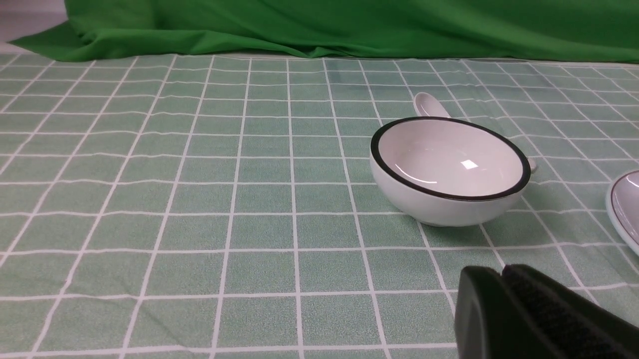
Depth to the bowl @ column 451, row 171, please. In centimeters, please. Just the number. 36.3
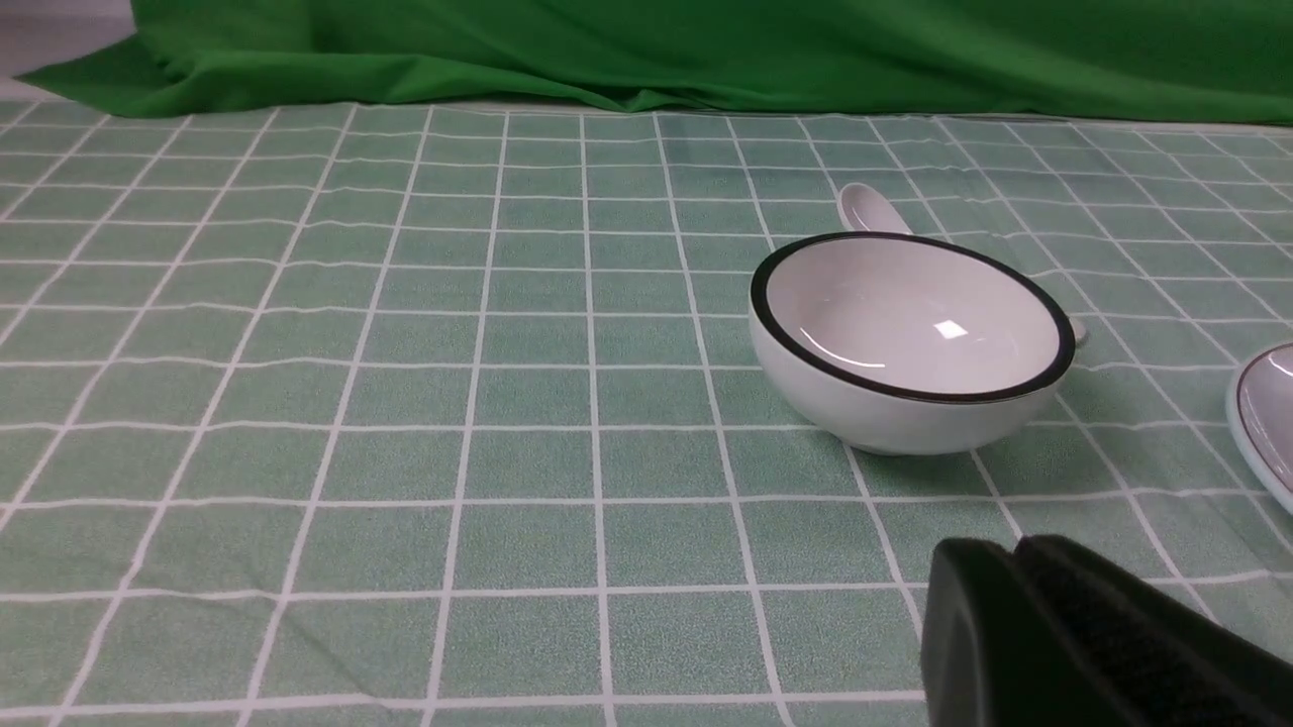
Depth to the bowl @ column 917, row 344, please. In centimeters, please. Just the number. 36.1
